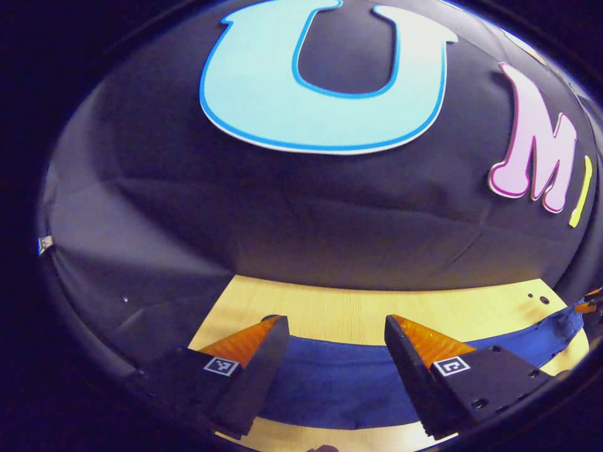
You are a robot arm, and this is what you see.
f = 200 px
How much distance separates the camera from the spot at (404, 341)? The range from the camera to the spot at (404, 341) is 88 mm.
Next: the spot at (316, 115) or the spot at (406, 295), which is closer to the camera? Between the spot at (316, 115) and the spot at (406, 295), the one more in the foreground is the spot at (316, 115).
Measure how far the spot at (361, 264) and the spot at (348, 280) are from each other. The actual distance between the spot at (361, 264) and the spot at (348, 280) is close to 69 mm.
